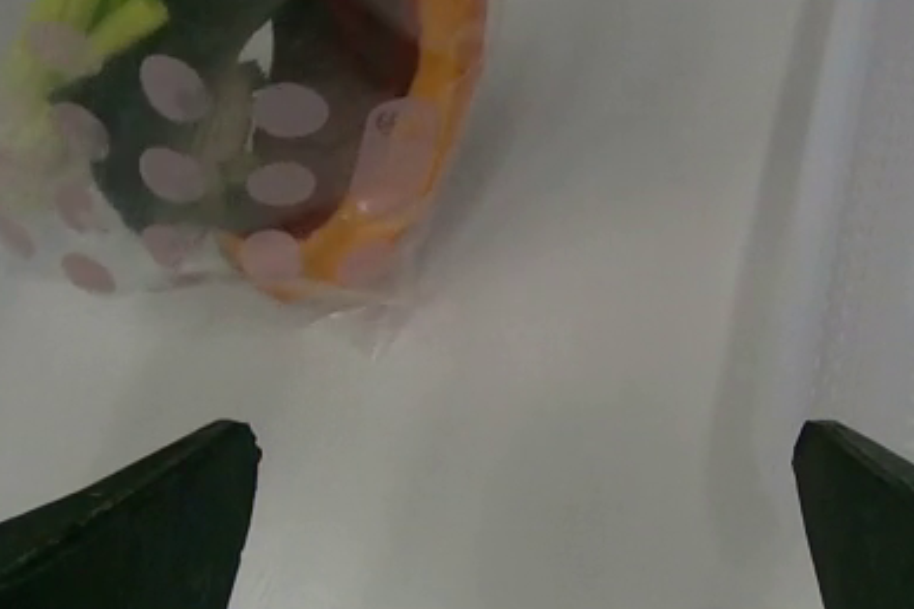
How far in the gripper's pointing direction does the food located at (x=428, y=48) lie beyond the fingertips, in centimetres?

19.7cm

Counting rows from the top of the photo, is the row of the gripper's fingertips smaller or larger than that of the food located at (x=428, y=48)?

larger

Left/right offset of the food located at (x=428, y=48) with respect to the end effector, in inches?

1.4in left

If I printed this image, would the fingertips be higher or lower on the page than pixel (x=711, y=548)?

higher

